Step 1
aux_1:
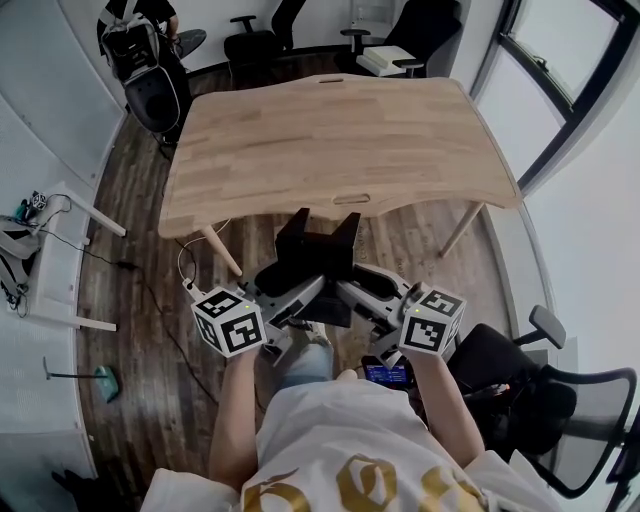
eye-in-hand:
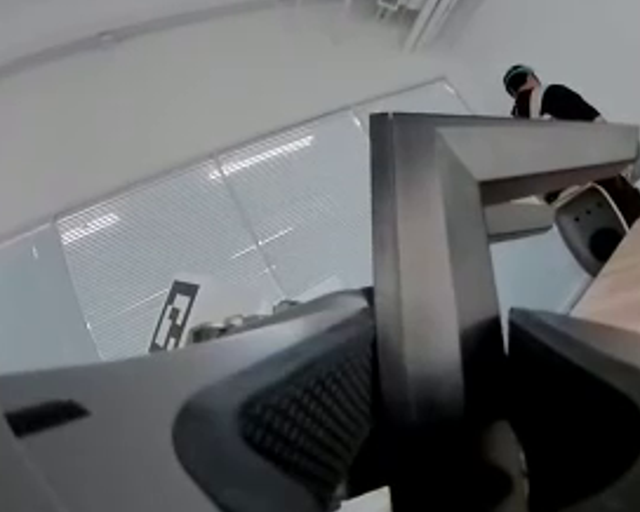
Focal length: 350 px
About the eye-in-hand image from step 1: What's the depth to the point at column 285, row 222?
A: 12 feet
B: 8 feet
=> B
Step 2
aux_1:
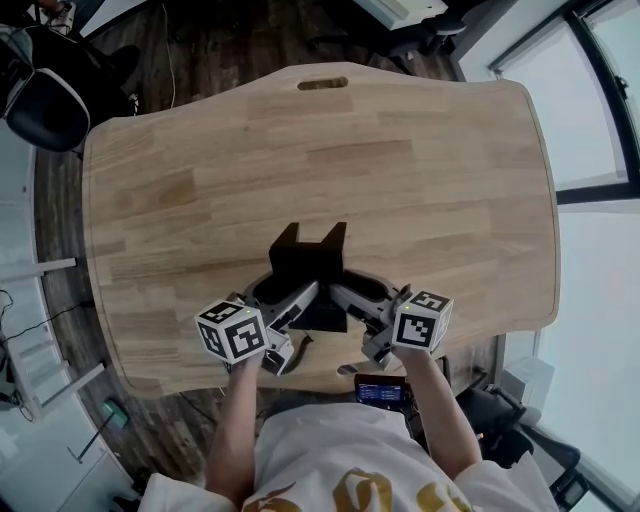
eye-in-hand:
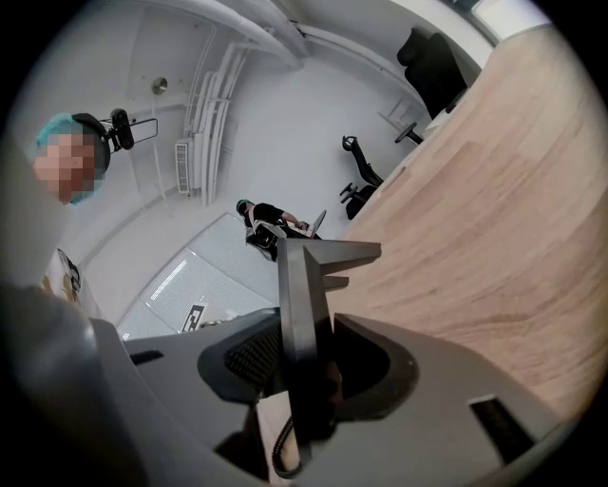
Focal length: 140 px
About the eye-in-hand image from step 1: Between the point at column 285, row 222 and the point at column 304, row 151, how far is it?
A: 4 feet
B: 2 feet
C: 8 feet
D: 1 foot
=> B
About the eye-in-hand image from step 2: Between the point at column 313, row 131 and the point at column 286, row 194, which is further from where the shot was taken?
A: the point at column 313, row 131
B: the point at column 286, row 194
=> B
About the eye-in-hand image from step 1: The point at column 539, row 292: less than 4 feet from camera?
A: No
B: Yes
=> A
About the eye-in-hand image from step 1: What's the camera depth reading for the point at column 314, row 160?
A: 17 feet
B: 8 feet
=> B
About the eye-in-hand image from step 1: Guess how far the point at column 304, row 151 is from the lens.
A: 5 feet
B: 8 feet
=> B
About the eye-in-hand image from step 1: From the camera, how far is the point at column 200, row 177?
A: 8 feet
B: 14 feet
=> A
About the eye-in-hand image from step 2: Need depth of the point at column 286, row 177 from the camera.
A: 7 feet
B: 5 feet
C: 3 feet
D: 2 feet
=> A
